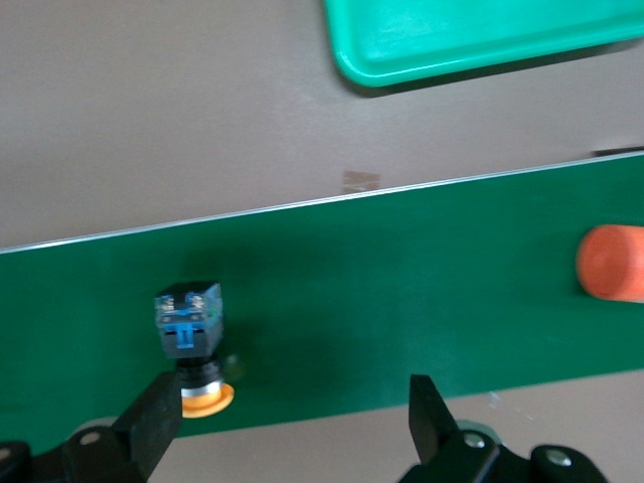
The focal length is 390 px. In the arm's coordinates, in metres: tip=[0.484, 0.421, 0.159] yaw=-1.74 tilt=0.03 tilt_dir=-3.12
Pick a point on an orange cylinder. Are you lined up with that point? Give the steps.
Orange cylinder: at (611, 251)
Spot straight below the gripper: (305, 312)
Gap right in the image ≈ 0.191 m
Gap up in the image ≈ 0.042 m
Image right, in the arm's axes = (cos(yaw), sin(yaw)) = (cos(-1.74), sin(-1.74)) = (-0.168, -0.986)
Image up, in the arm's axes = (-sin(yaw), cos(yaw)) = (0.986, -0.168)
Move = gap right × image right + gap up × image up = 0.191 × (-0.168, -0.986) + 0.042 × (0.986, -0.168) = (0.009, -0.195) m
Target = tip + move = (0.484, 0.421) + (0.009, -0.195) = (0.493, 0.226) m
Length of the move = √(0.009² + (-0.195)²) = 0.195 m
Lined up (within 0.02 m)? 0.195 ≥ 0.02, so no
